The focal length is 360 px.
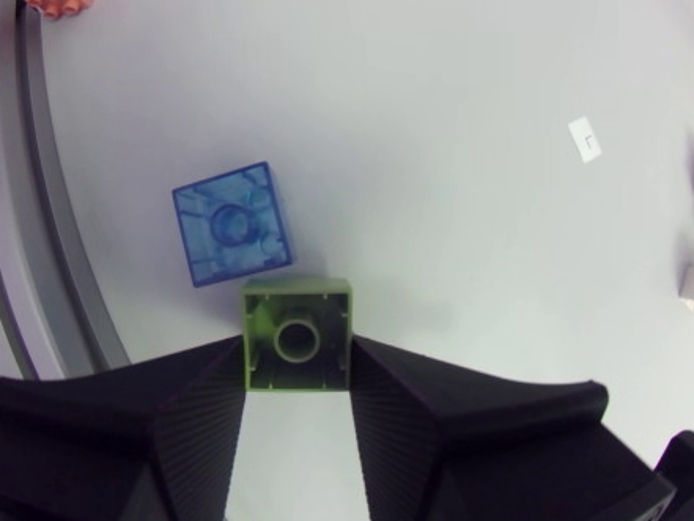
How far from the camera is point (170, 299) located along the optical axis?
123 mm

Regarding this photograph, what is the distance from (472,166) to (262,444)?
13.6 cm

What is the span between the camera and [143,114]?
0.119m

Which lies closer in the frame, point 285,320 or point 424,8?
point 285,320

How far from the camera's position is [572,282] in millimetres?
131

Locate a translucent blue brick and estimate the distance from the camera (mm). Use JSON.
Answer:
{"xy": [230, 225], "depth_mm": 102}

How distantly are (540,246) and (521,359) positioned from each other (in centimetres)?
4.6

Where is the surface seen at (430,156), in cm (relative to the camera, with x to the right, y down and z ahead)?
(3.1, -3.8, 12.5)

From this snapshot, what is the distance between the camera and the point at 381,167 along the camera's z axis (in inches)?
4.91

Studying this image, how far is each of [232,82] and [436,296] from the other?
0.112m

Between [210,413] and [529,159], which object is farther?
[529,159]

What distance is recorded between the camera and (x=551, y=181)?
0.128 metres

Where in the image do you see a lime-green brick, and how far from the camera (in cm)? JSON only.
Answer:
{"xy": [296, 321], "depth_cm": 9.6}

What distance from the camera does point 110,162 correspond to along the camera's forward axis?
0.119 meters

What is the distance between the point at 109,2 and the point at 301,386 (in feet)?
0.643

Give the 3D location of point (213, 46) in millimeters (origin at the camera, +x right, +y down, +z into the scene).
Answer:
(-52, -87, 119)

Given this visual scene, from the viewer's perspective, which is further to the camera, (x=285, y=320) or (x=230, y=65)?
(x=230, y=65)

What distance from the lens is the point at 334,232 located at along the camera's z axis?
0.125 metres

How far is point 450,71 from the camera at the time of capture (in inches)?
4.90
